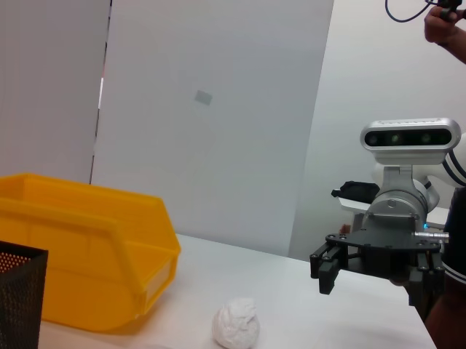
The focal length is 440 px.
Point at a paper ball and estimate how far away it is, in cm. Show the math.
Pixel: (237, 323)
Edge pixels: (212, 323), (259, 323)
Span in pixels = 259 - 212 = 47 px
Real span ≈ 5.2 cm
Distance from the camera = focal length * real span / span in pixels = 440 * 5.2 / 47 = 48.7 cm
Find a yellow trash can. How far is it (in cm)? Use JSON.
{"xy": [88, 254], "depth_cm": 43.2}
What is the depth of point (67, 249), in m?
0.435
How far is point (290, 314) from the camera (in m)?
0.580
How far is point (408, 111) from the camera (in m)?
2.722
